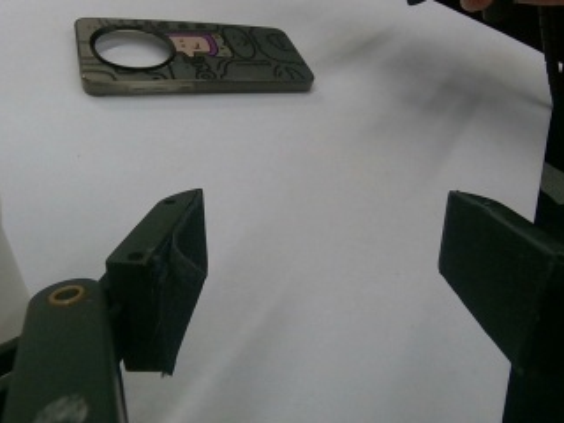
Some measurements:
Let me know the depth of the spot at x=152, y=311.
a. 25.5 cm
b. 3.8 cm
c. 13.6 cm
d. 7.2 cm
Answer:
d.
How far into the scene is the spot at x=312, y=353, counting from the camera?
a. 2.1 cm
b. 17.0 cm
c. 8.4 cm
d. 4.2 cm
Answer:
b.
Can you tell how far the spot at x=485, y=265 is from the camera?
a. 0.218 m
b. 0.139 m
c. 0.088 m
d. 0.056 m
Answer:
c.
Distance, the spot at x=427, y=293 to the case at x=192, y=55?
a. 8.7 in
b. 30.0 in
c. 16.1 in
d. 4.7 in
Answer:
a.
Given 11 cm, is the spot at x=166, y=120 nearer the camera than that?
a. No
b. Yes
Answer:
a.
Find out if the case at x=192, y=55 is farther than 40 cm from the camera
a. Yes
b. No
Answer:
b.
